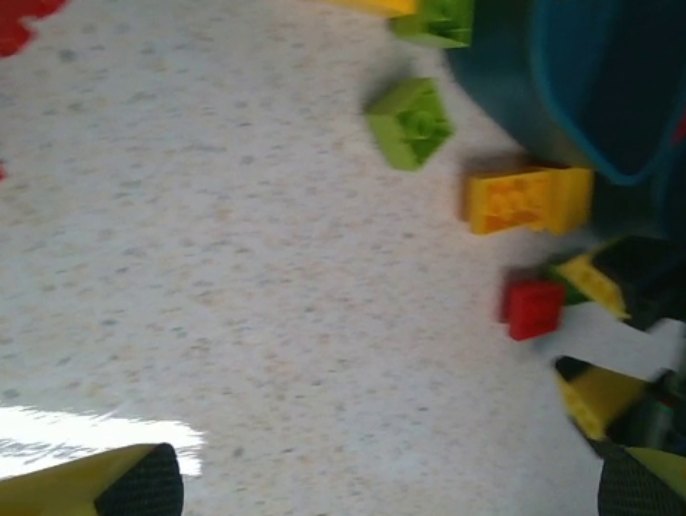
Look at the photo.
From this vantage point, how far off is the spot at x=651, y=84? 33.9 cm
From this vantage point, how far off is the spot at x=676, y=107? 32.7 cm
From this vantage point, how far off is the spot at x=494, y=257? 35.4 cm
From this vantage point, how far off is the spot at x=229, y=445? 25.7 cm
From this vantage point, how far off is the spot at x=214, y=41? 21.7 cm
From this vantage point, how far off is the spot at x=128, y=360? 22.0 cm
